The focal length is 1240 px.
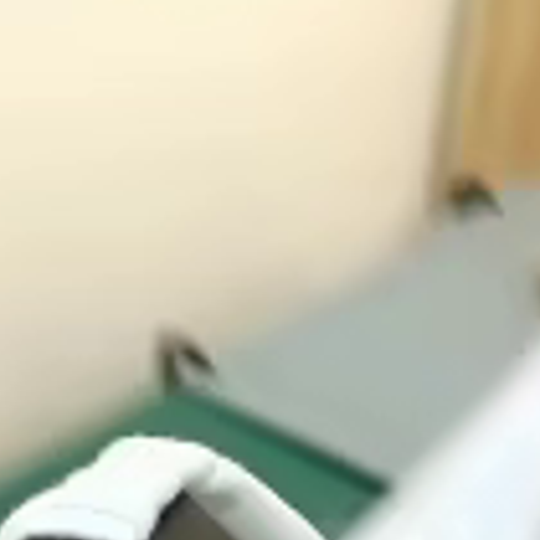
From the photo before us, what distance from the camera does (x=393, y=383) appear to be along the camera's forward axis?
153.9 cm

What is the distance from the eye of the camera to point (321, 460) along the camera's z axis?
1370 mm

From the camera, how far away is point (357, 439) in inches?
55.64

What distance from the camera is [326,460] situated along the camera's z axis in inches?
54.03

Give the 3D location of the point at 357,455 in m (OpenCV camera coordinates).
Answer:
(0.096, 0.206, 1.387)

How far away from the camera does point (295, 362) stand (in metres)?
1.566

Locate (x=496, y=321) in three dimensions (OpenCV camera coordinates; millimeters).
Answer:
(304, 70, 1713)

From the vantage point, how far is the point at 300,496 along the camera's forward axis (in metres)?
1.304

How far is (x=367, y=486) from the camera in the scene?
133.3 centimetres

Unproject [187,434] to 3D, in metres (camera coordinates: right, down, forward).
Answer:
(-0.092, 0.186, 1.391)

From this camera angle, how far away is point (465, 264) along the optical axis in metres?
1.872

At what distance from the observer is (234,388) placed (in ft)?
4.899

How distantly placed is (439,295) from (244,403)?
1.395 ft
